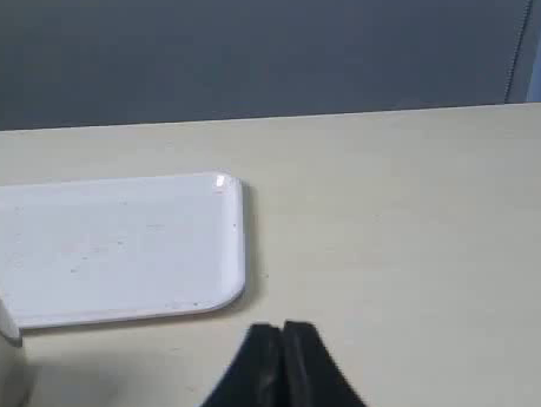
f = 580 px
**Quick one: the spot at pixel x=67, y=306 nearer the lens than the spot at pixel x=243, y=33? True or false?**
True

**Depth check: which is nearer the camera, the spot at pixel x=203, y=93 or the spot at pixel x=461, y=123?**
The spot at pixel x=461, y=123

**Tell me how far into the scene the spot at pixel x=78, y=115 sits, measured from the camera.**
91.6 centimetres

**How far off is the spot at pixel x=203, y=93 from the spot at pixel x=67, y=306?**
56.7 centimetres

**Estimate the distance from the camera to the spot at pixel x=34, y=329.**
39.3 centimetres

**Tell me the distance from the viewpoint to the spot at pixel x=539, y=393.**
32.7 centimetres

